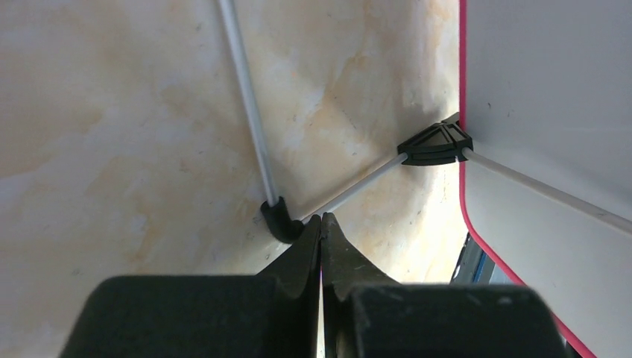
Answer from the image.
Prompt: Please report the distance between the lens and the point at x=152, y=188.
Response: 10.3 cm

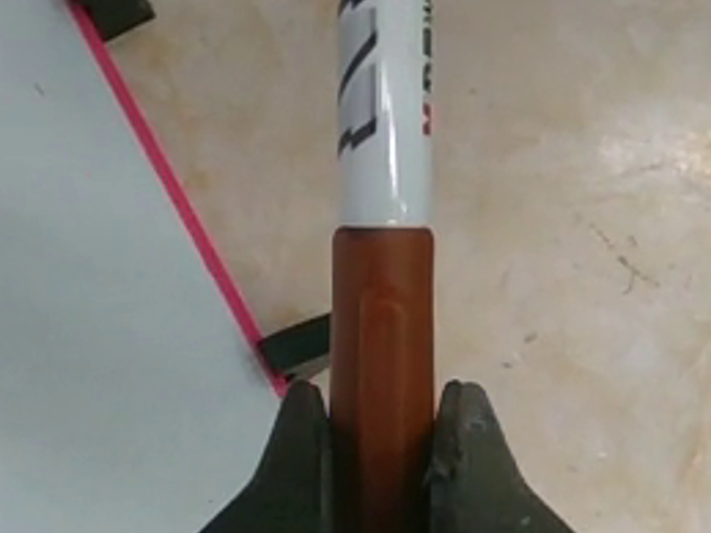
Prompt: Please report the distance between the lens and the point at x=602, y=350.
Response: 41.2 cm

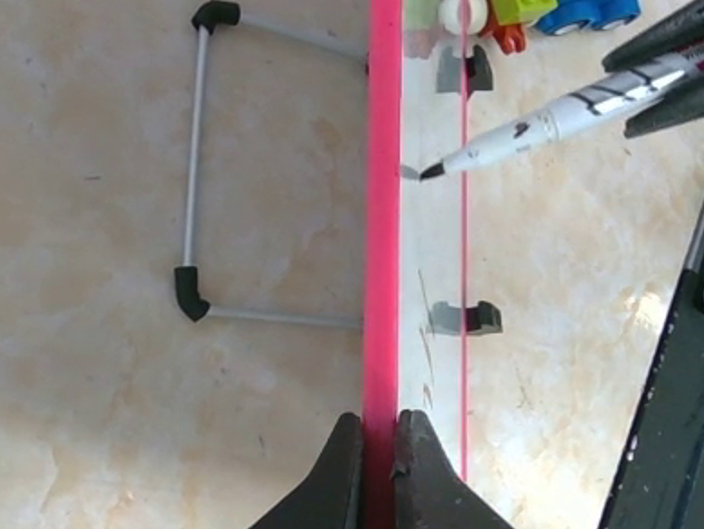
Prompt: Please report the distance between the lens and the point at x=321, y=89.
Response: 42.7 cm

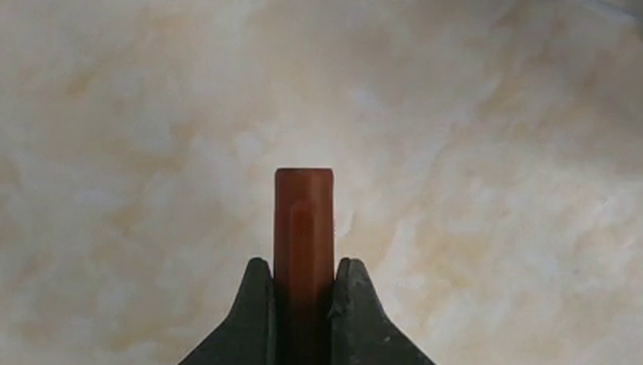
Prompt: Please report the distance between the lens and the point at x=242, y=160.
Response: 36.2 cm

